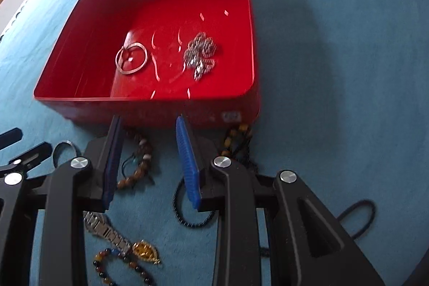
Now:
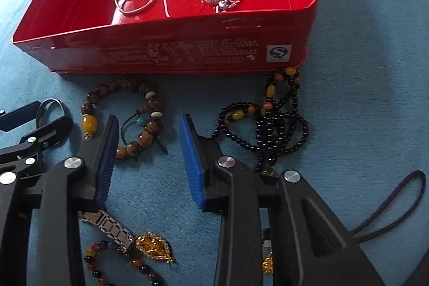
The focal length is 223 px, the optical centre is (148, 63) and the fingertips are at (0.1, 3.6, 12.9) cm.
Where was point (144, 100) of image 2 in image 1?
[138, 146]
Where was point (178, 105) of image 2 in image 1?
[162, 151]
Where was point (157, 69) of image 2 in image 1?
[147, 124]
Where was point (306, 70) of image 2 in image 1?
[262, 123]
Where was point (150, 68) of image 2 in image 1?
[142, 123]
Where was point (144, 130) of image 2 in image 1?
[138, 167]
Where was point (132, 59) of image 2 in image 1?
[129, 118]
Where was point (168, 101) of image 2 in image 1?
[155, 148]
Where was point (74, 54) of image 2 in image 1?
[84, 109]
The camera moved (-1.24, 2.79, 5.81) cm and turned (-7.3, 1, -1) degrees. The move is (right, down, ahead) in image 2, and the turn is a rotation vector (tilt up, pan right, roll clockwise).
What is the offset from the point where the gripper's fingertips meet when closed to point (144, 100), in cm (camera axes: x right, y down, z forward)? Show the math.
Match in image 1: (138, 146)
Lens distortion: too large to triangulate
Depth by eye ≈ 17.3 cm
Right of the camera = (x - centre x) · depth / focal length = (144 - 148) · 17.3 / 223 = -0.3 cm
Down from the camera = (y - centre y) · depth / focal length = (100 - 63) · 17.3 / 223 = 2.9 cm
From the fingertips = (right, down, depth) - fingertips = (-0.3, 2.9, 17.3) - (0.1, 3.6, 12.9) = (-0.4, -0.7, 4.4) cm
If I closed now, would that point be between the fingertips? no
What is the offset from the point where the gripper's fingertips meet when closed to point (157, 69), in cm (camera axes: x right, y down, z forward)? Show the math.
Match in image 1: (147, 124)
Lens distortion: too large to triangulate
Depth by eye ≈ 16.4 cm
Right of the camera = (x - centre x) · depth / focal length = (157 - 148) · 16.4 / 223 = 0.7 cm
Down from the camera = (y - centre y) · depth / focal length = (69 - 63) · 16.4 / 223 = 0.4 cm
From the fingertips = (right, down, depth) - fingertips = (0.7, 0.4, 16.4) - (0.1, 3.6, 12.9) = (0.6, -3.2, 3.5) cm
If I closed now, would that point be between the fingertips? no
